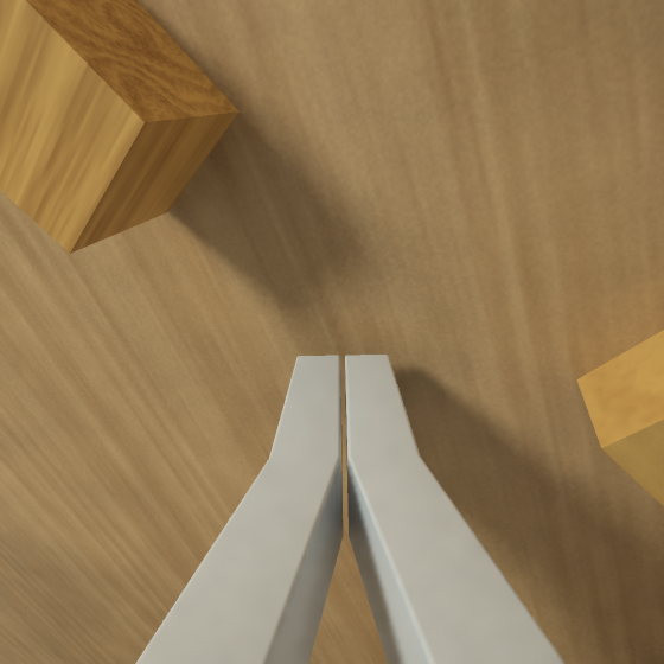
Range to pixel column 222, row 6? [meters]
It's about 0.068 m away.
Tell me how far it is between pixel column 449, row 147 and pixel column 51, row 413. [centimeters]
13.7 cm or so.
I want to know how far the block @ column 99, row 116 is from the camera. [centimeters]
Somewhere near 5.5 cm.
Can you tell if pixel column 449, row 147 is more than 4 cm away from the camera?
Yes.
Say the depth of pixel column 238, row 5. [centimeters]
Estimated at 6.7 cm.
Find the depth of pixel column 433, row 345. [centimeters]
8.7 cm from the camera.
